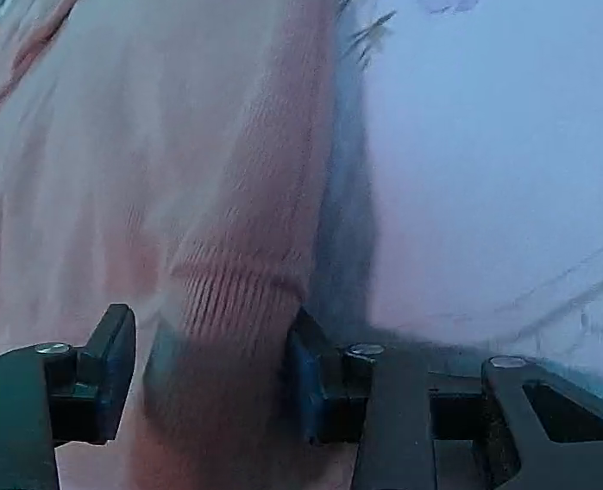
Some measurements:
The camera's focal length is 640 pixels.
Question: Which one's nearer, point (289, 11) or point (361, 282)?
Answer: point (361, 282)

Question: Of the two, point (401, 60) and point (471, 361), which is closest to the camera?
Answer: point (471, 361)

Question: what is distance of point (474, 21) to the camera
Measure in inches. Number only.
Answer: 6.0

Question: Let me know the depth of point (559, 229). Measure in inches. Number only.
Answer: 4.7

